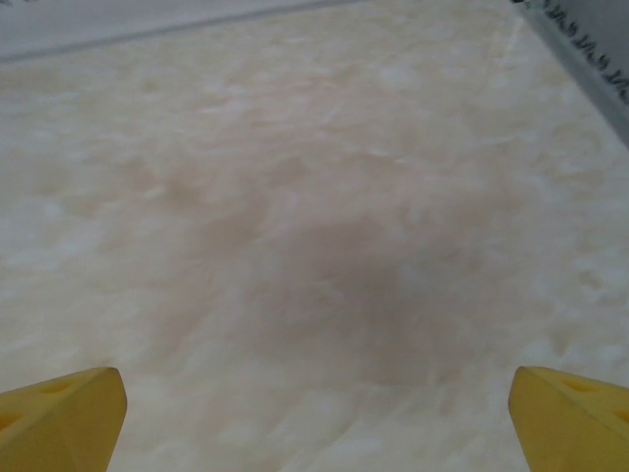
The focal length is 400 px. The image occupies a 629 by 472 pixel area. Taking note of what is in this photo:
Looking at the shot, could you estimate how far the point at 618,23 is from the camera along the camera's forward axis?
36.5 centimetres

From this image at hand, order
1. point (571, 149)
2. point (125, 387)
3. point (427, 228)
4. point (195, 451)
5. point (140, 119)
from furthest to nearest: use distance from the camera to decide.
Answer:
point (140, 119) > point (571, 149) > point (427, 228) > point (125, 387) > point (195, 451)

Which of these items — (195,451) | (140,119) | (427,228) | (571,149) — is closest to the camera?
(195,451)

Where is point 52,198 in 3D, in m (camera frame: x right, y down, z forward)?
(-0.208, -0.029, 0.311)

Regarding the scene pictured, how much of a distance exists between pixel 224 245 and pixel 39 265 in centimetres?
13.5

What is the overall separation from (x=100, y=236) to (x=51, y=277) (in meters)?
0.042

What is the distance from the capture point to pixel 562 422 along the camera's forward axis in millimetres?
76

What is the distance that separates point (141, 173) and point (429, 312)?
0.243m

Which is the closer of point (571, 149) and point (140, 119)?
point (571, 149)

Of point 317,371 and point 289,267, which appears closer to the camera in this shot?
point 317,371

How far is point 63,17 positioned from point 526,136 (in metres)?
0.483

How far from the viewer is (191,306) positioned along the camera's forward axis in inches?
9.95

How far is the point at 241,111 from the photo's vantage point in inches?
13.61

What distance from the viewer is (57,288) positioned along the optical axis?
0.268 metres

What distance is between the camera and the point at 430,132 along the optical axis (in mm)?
314

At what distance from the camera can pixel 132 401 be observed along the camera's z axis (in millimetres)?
225

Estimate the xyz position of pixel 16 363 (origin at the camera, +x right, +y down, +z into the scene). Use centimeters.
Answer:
(-18.6, 7.9, 24.3)

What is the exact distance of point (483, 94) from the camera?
1.090 ft

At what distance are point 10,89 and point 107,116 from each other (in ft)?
0.414

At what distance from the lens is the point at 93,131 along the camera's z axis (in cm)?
34.8

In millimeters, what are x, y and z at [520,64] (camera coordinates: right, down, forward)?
(184, -153, 349)

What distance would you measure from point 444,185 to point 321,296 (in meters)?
0.122

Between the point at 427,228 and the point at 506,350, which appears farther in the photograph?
the point at 427,228
